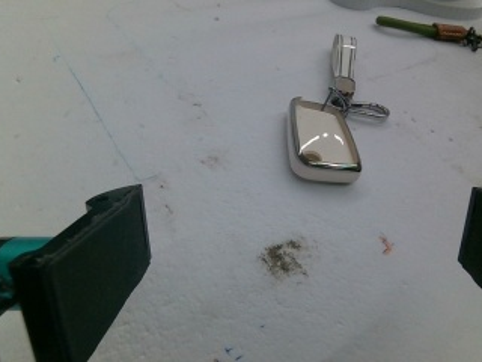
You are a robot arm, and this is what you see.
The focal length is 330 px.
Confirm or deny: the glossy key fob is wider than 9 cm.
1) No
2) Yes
1) No
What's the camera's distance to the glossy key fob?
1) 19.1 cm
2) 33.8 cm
1) 19.1 cm
